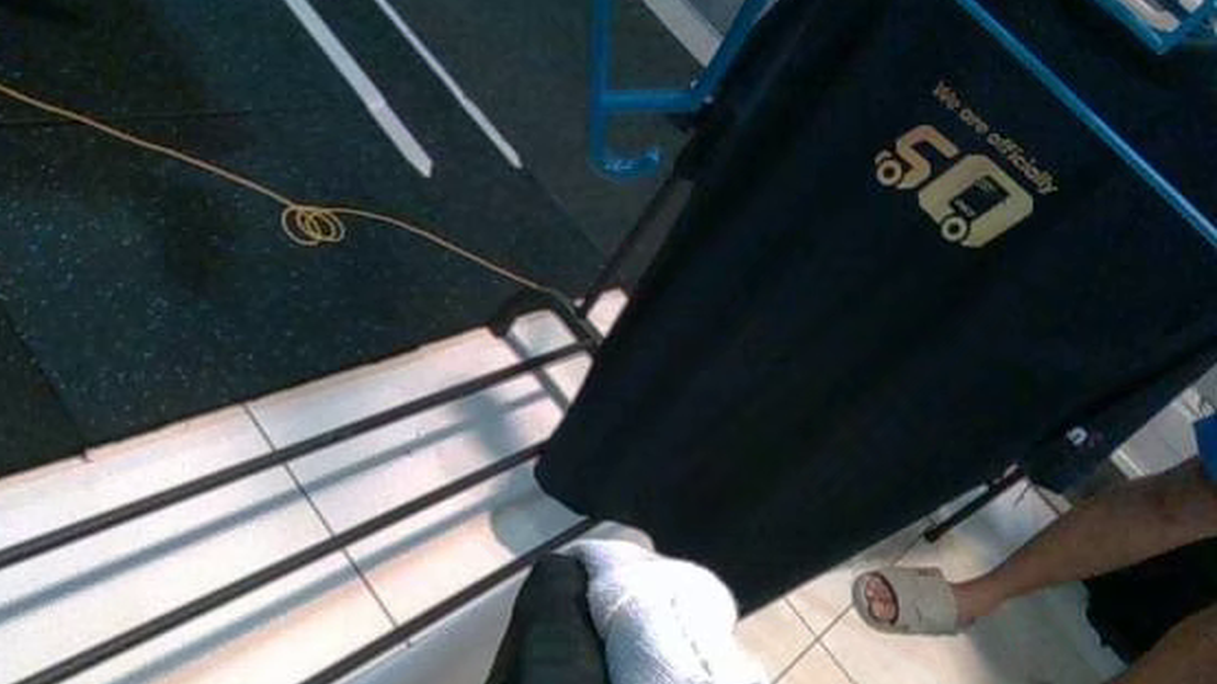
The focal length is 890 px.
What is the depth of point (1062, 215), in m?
0.658
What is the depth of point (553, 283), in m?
1.422
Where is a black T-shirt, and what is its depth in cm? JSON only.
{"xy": [869, 233], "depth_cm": 74.1}
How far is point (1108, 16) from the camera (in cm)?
60.4
